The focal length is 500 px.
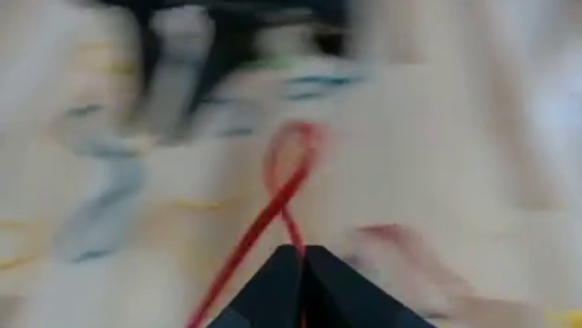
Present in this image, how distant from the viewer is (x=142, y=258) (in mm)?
308

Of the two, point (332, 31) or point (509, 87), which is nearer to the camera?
point (332, 31)

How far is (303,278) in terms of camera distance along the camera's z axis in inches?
3.49

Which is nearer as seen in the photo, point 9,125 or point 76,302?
point 76,302

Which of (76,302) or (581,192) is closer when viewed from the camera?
(76,302)

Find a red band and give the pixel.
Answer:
(284,197)

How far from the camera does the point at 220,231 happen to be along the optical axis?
1.075 feet

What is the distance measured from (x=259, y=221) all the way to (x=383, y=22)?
0.271 m

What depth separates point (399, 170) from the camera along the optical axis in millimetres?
377

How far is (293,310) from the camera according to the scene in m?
0.074

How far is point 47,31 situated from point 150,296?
294 millimetres

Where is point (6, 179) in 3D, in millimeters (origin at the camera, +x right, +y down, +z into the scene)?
(-203, 11, 338)

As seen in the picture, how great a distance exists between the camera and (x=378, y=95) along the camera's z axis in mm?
430

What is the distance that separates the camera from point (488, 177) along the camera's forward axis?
0.380 m

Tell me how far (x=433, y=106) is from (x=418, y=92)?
0.064 ft

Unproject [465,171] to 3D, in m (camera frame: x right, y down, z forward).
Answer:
(0.131, 0.006, 0.382)

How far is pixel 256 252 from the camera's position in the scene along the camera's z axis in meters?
0.320

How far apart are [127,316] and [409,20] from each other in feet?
1.277
